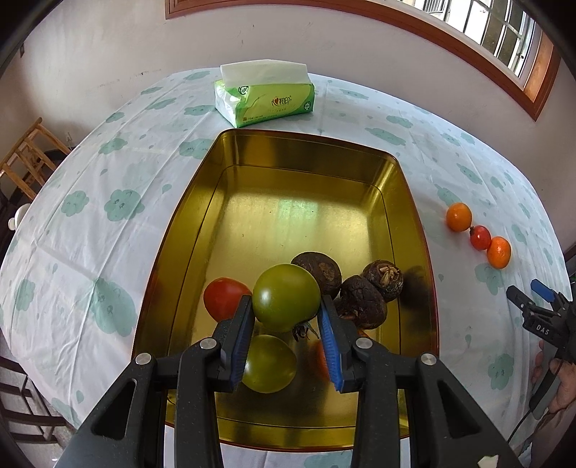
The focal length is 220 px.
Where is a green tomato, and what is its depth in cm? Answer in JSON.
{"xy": [286, 297], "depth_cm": 10.2}
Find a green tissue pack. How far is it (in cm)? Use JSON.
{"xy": [265, 95], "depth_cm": 25.1}
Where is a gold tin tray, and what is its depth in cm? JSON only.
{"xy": [306, 158], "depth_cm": 21.5}
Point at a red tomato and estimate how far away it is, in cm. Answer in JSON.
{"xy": [223, 301], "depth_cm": 13.1}
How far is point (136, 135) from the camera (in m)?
0.268
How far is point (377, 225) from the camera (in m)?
0.205
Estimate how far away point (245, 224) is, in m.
0.193
